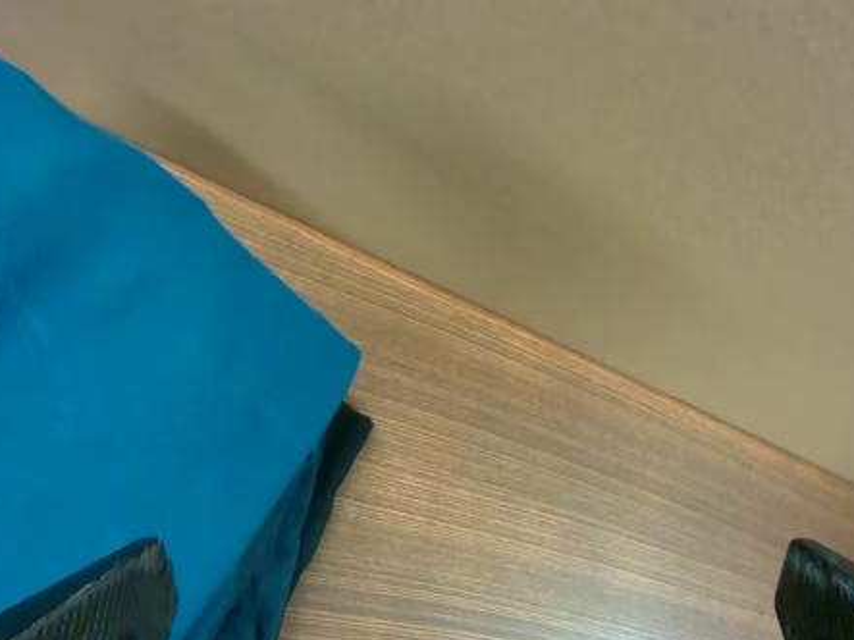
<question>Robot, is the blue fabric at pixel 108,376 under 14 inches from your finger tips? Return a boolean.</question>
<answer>True</answer>
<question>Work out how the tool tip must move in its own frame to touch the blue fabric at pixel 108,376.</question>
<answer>Left: 5.2 inches; down: 1.3 inches; forward: 4.9 inches</answer>
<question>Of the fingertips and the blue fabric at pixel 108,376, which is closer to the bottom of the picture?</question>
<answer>The fingertips</answer>
